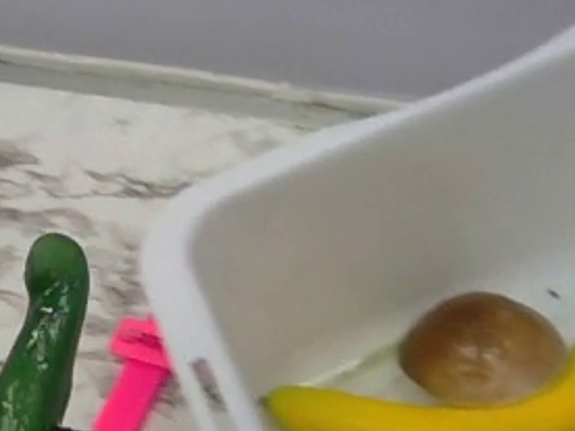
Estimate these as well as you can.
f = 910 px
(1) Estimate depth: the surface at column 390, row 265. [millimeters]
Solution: 479
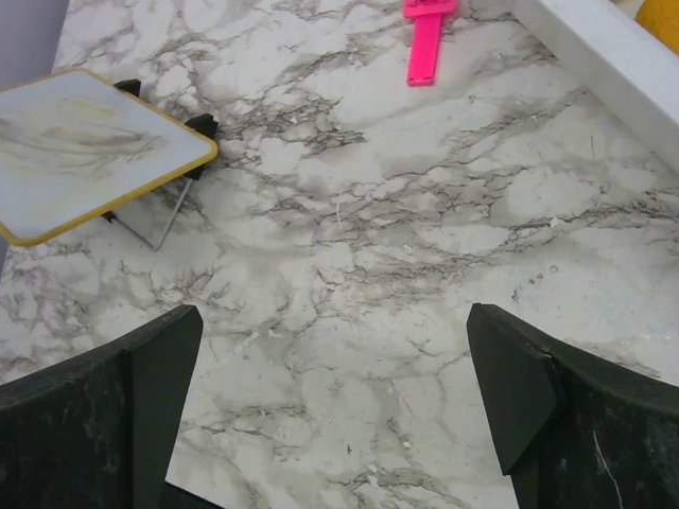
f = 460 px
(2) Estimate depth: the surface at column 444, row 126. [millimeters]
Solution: 410
